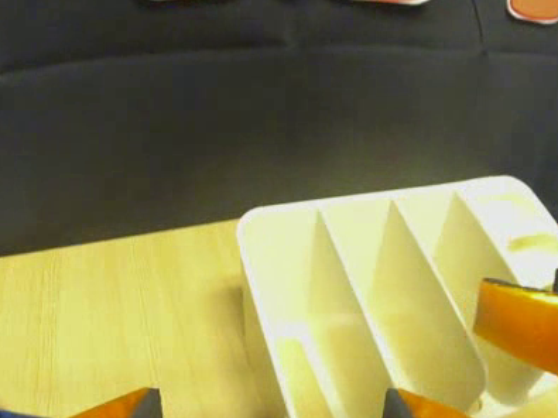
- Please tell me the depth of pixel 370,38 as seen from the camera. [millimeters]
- roughly 526 mm
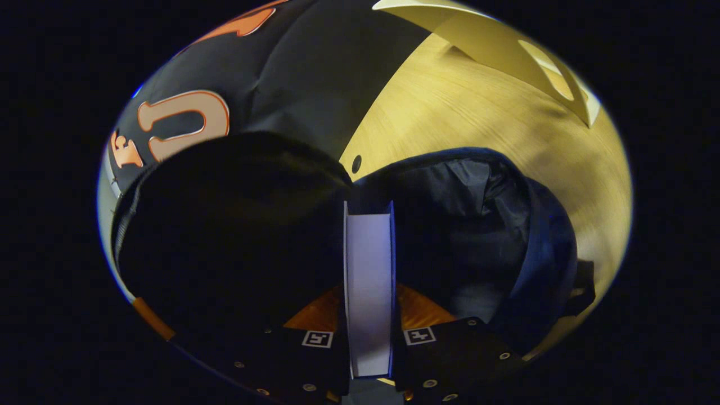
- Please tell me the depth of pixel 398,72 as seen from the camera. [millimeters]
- roughly 340 mm
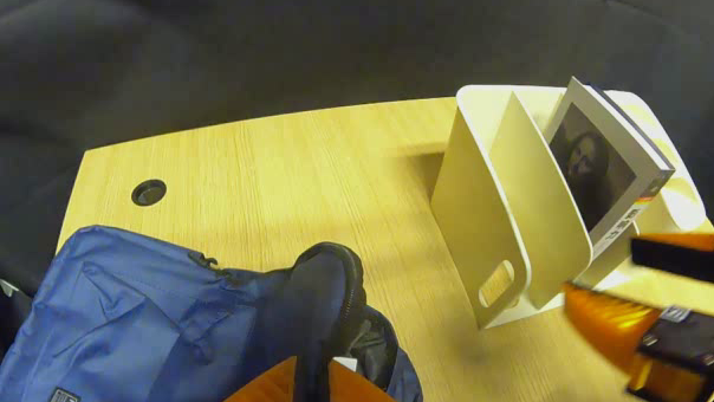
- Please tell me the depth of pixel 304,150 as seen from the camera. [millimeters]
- roughly 597 mm
